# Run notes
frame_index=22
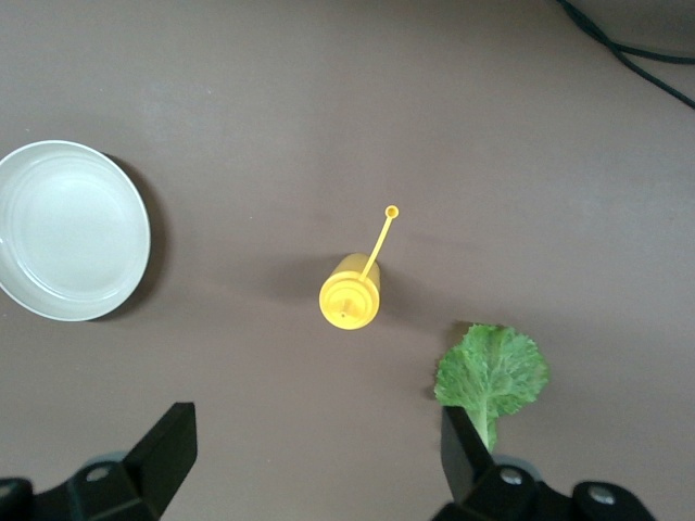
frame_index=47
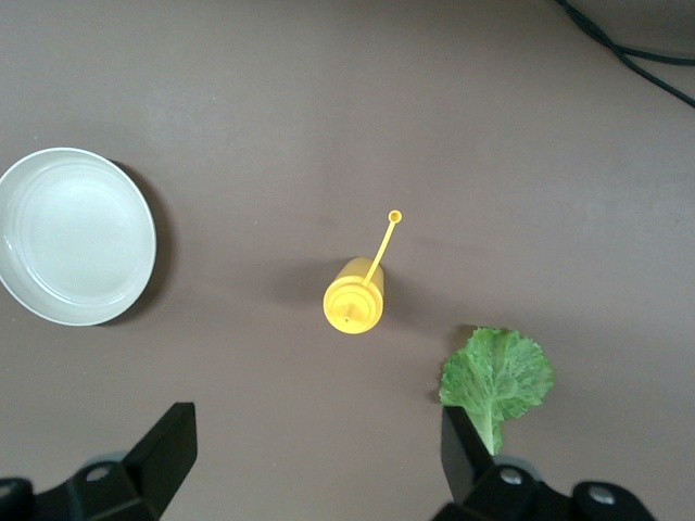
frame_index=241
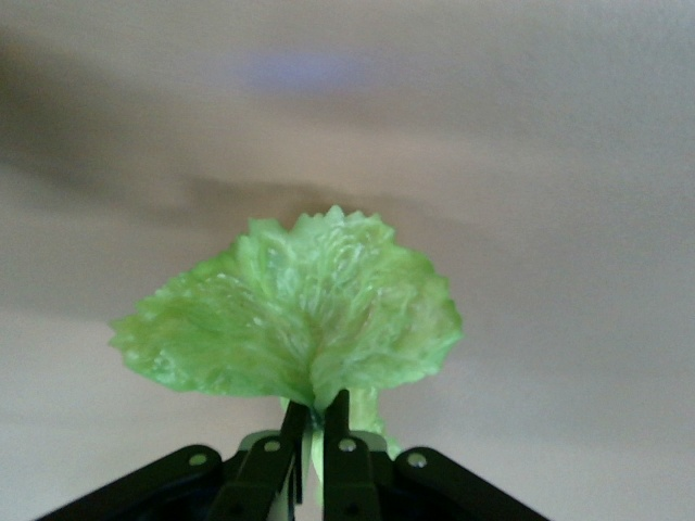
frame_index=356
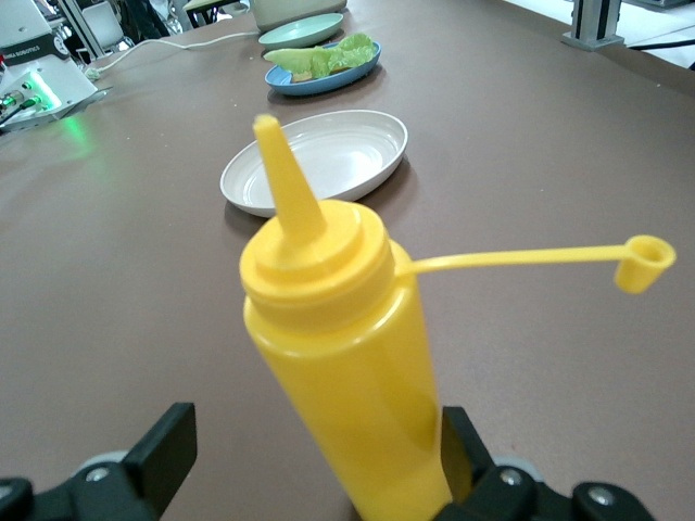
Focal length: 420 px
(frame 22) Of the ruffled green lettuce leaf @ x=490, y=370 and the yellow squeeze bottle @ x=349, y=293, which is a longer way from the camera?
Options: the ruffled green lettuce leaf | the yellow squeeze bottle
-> the ruffled green lettuce leaf
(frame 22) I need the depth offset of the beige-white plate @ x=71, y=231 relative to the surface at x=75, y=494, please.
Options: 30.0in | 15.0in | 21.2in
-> 15.0in
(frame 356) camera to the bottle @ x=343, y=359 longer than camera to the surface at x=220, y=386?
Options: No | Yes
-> No
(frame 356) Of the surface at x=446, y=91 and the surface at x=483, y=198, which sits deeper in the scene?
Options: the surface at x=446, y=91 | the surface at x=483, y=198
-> the surface at x=446, y=91
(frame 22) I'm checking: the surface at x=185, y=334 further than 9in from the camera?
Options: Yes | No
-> Yes
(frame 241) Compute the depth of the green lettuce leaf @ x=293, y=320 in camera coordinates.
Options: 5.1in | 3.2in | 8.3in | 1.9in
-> 5.1in
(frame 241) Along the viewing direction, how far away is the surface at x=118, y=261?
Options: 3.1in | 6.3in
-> 6.3in
